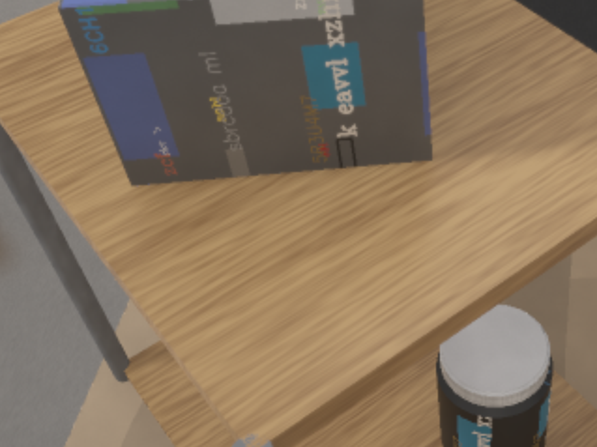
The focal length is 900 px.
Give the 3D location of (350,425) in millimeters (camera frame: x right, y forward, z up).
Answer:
(35, 599, -134)

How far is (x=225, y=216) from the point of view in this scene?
0.362m

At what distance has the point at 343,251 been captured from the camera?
0.340 meters

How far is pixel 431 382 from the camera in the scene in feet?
2.001

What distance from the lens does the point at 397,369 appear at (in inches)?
12.30

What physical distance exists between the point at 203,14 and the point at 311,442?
353mm

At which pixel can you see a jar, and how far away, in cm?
[495,395], 47.9 cm

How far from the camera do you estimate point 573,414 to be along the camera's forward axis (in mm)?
575

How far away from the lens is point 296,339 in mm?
317

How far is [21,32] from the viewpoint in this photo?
0.465 m

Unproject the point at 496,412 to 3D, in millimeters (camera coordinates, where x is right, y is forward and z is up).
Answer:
(109, 490, -105)

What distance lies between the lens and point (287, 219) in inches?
14.00
